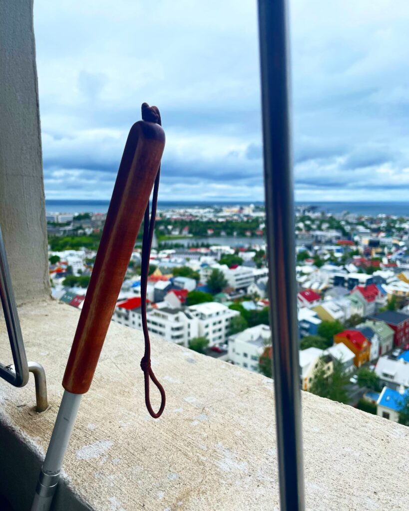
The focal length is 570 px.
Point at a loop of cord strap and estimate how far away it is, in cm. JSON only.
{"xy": [146, 269], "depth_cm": 44.1}
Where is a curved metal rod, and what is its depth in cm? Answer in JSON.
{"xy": [39, 385], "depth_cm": 55.9}
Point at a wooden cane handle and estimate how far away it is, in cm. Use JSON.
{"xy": [115, 251], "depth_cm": 41.5}
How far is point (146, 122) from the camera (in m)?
0.403
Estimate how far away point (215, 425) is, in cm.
55.3
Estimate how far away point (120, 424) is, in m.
0.554
